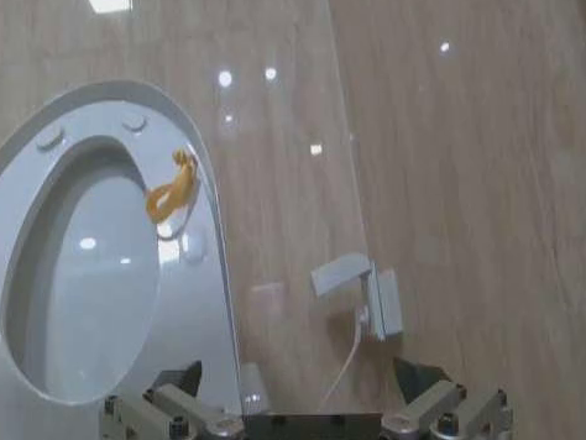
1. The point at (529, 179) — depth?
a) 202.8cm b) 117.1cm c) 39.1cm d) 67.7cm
c
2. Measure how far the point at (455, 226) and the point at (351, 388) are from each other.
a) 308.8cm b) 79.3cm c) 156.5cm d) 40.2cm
d
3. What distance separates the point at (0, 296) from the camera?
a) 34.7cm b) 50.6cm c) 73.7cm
b
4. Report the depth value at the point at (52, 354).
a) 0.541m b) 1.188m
a
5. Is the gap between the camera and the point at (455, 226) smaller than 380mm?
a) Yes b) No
b
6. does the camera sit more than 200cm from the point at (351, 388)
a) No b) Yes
a
